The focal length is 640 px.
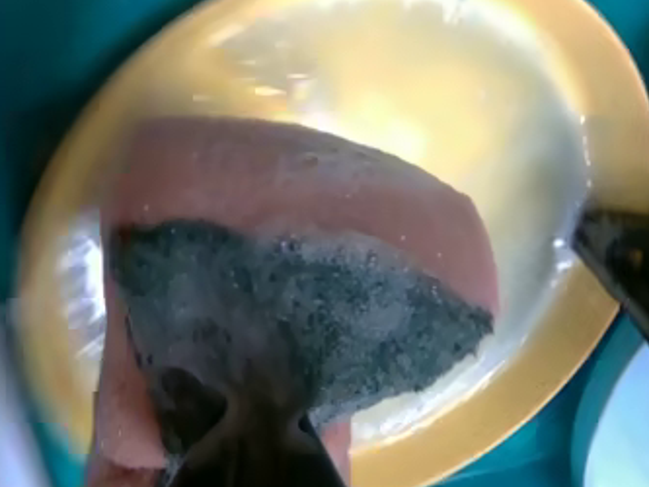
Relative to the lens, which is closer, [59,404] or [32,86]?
[32,86]

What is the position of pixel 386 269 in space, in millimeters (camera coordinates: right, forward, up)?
(9, 96, -4)

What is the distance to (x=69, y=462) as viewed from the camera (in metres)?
0.196

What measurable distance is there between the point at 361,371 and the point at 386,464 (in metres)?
0.163

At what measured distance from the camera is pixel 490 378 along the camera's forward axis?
24.5 cm

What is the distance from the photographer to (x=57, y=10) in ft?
0.433

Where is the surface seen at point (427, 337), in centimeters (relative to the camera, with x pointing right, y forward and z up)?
(1.5, 10.0, -1.4)

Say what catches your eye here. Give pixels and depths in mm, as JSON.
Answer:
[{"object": "wet plate", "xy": [410, 57], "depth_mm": 166}]

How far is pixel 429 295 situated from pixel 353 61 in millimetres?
83

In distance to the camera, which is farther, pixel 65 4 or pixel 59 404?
pixel 59 404

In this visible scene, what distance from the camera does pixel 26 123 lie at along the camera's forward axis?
0.464ft

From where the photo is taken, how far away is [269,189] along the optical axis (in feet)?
0.314

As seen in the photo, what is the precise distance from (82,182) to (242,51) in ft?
0.165

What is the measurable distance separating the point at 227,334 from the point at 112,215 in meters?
0.030

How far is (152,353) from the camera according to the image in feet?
0.325

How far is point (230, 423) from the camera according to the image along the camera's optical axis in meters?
0.085

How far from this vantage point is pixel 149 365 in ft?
0.332

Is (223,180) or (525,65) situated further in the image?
(525,65)
